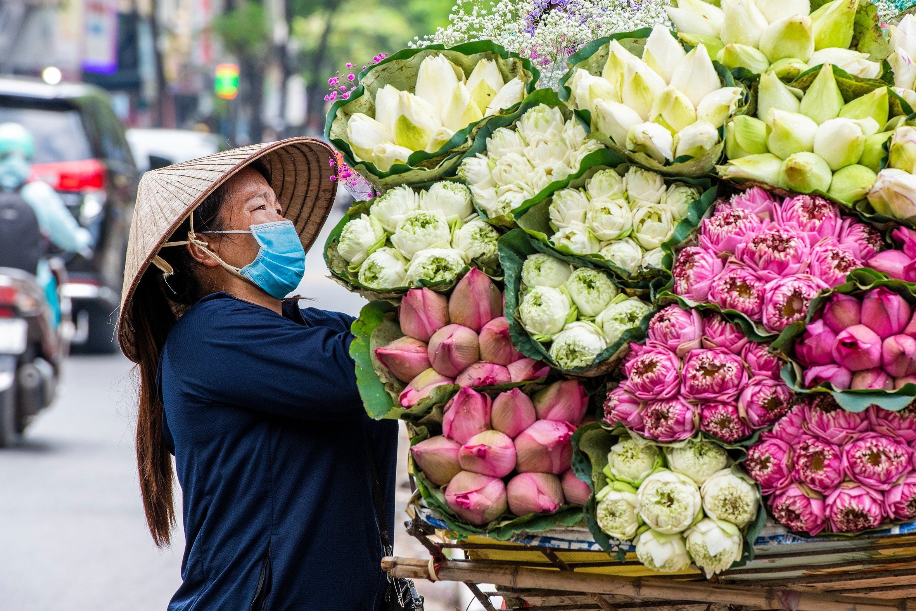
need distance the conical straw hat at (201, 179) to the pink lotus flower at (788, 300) 3.7 ft
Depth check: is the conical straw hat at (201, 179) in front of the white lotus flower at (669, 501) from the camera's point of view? No
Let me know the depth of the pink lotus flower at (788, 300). 6.9 ft
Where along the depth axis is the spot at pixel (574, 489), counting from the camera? 7.3 ft
